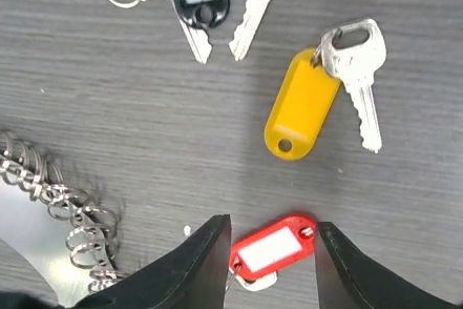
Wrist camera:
The yellow-tagged key @ <308, 93> would end up on which side, right or left, if the picture were turned through 360°?
Answer: Right.
Would the NumPy slice img[:, :img.shape[1] // 2] include the yellow-tagged key @ <308, 93>?
Answer: No.
Plotting raw top-origin pixel (x, y) centers on a standard y-up chart, which point sits nearer the chart's top, the red-tagged key @ <281, 243> or the yellow-tagged key @ <308, 93>?
Answer: The red-tagged key.
